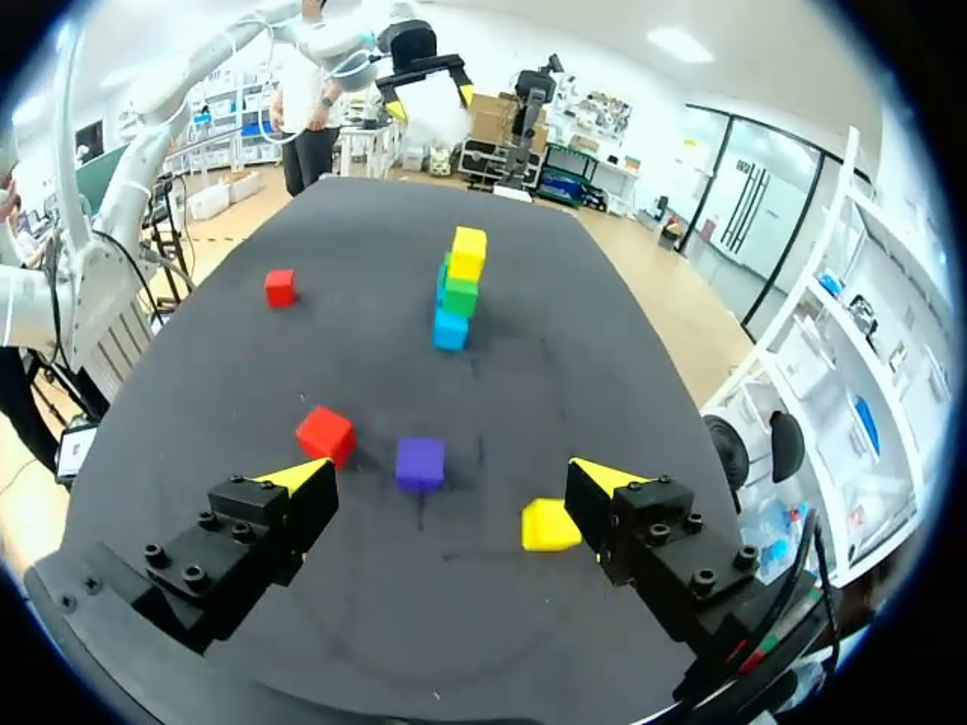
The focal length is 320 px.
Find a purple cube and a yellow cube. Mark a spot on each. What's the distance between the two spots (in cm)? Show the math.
Purple cube: at (417, 453), depth ≈ 20.4 cm
Yellow cube: at (469, 256), depth ≈ 29.6 cm
Difference across the image ≈ 16.4 cm
Depth difference = 29.6 - 20.4 = 9.2 cm
Straight-line distance = √(difference across the image² + depth difference²) = √(16.4² + 9.2²) = 18.8 cm
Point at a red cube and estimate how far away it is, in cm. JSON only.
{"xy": [327, 437], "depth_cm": 19.7}
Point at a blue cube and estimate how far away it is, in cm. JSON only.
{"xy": [451, 328], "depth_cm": 30.5}
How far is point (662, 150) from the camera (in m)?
3.31
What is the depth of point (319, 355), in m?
0.29
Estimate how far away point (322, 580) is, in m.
0.15
